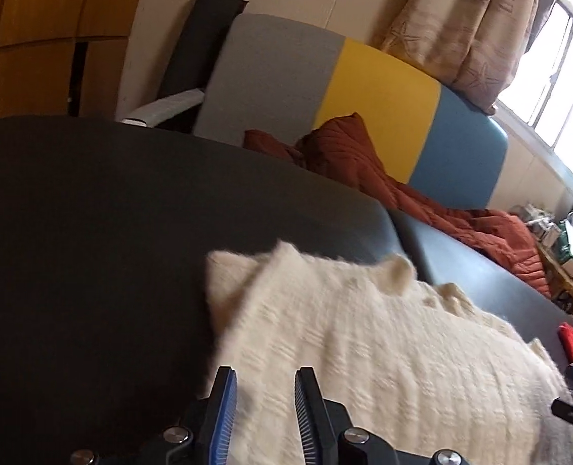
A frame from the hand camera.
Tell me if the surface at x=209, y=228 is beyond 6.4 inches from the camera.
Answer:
Yes
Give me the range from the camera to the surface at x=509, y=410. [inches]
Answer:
6.8 inches
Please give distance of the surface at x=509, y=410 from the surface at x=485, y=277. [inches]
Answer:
15.3 inches
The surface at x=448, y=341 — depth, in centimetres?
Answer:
23.0 centimetres
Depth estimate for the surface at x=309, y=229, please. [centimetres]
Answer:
38.5 centimetres
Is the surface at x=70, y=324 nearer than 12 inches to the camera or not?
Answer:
Yes
